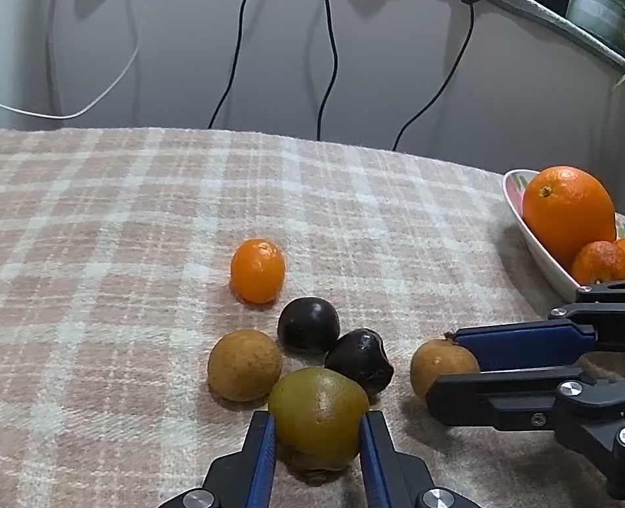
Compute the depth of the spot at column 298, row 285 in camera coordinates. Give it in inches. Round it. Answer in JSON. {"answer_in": 7}
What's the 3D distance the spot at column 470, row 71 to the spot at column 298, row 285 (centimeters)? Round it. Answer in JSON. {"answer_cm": 43}
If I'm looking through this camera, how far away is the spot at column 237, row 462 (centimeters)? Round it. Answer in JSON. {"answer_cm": 9}
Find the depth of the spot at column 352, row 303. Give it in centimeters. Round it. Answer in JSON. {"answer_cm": 19}
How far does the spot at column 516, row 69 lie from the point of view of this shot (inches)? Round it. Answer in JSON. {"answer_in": 18}
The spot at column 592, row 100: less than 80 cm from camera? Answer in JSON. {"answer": true}
